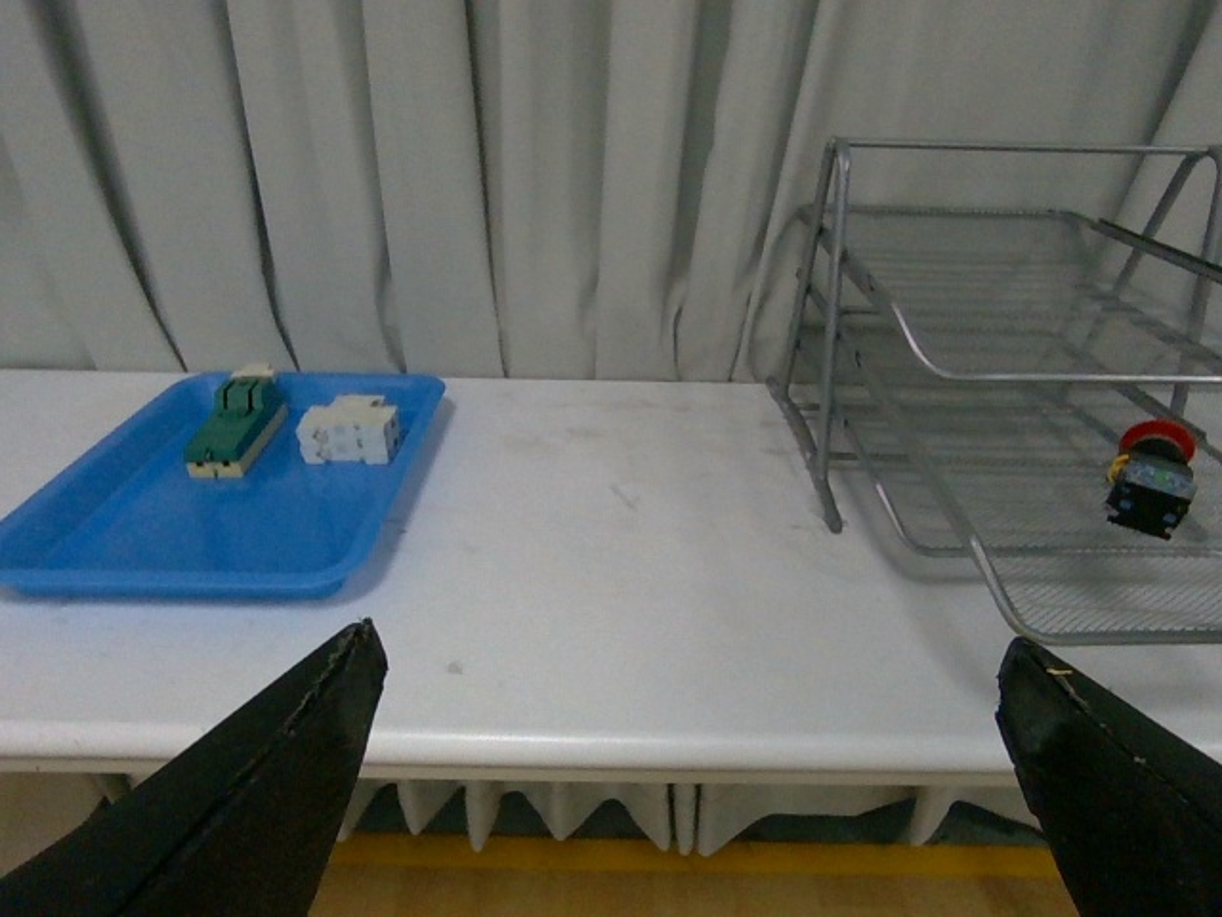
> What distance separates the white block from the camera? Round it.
0.64 m
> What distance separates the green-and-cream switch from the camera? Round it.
0.66 m
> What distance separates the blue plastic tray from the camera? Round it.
0.59 m
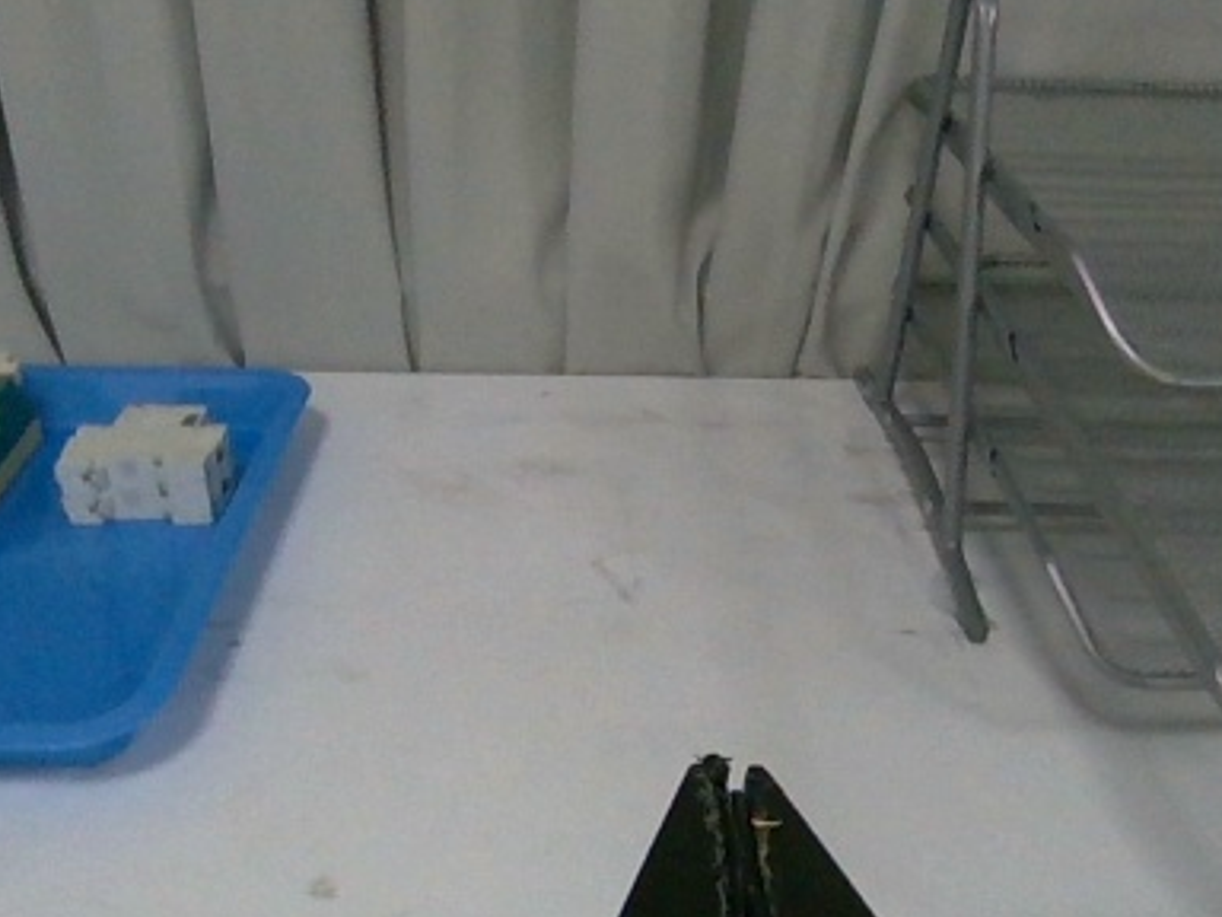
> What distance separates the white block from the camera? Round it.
0.63 m
